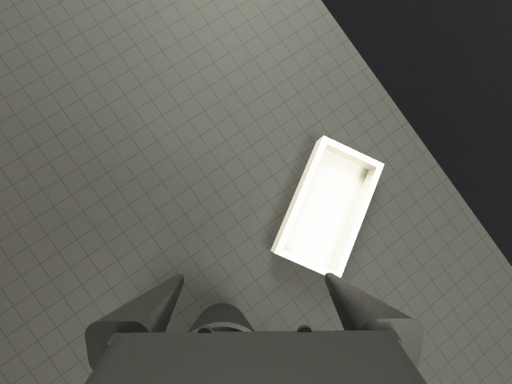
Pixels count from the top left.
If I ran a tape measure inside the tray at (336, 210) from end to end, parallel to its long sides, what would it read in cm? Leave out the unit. 10.5
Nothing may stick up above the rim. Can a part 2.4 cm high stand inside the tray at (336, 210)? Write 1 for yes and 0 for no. 0
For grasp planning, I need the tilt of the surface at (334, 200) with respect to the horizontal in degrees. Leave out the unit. 0
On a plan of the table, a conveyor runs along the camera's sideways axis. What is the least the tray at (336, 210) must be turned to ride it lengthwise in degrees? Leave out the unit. 66
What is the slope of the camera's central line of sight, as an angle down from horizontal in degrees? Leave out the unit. 82
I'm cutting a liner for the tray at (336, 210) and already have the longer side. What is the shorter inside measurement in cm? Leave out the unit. 5.2
